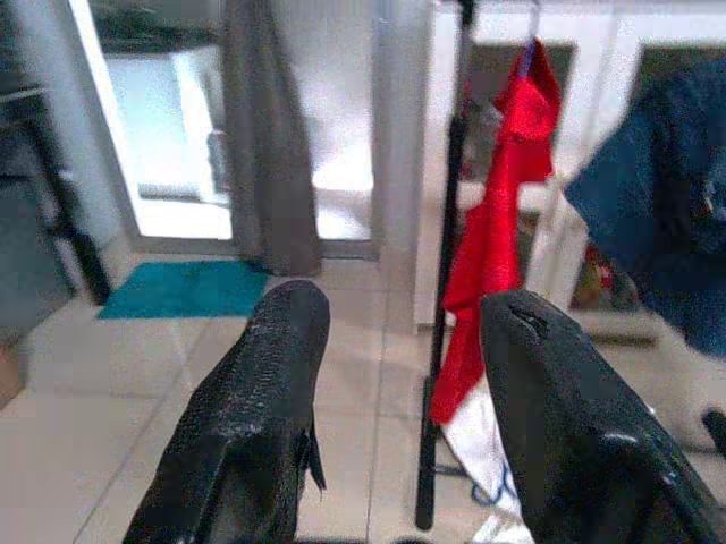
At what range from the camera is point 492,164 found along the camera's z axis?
0.606 meters

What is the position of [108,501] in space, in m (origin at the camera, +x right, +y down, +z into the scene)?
(-0.515, 0.453, 0.899)

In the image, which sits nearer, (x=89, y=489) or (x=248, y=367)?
(x=248, y=367)

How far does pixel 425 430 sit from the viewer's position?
98.9 cm

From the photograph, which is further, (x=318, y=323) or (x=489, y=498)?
(x=489, y=498)

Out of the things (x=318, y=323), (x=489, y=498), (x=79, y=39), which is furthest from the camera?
(x=79, y=39)

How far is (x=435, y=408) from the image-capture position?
80.6 cm

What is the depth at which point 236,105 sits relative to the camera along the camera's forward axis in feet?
3.845

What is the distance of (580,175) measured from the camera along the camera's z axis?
2.703 ft

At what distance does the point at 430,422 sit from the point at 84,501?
711 millimetres

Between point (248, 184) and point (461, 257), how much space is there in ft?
2.670

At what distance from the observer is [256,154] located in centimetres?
126.0

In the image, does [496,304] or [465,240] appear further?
[465,240]

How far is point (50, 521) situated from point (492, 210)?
38.72 inches

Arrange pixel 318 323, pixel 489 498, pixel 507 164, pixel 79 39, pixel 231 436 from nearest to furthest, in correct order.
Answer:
pixel 231 436
pixel 318 323
pixel 507 164
pixel 489 498
pixel 79 39

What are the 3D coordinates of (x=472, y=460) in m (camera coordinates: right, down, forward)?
(0.213, 0.387, 0.941)

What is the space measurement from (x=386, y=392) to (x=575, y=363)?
1107mm

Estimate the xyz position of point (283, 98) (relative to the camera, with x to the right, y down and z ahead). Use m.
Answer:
(-0.218, -0.444, 1.163)

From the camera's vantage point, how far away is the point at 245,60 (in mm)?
1111

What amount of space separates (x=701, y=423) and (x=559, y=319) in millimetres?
1251

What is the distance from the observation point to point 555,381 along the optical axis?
68 millimetres

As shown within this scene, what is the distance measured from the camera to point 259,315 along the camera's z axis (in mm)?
83

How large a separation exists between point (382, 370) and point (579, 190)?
0.650 meters
